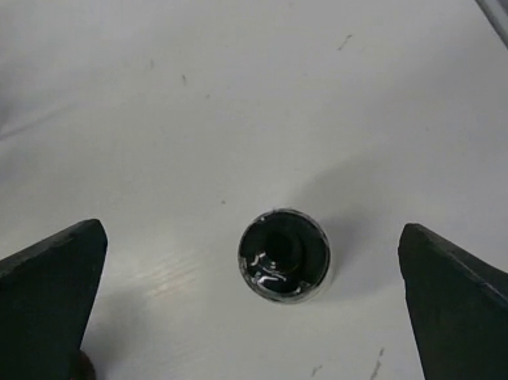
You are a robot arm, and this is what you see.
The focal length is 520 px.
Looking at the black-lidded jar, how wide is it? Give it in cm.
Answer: 5.6 centimeters
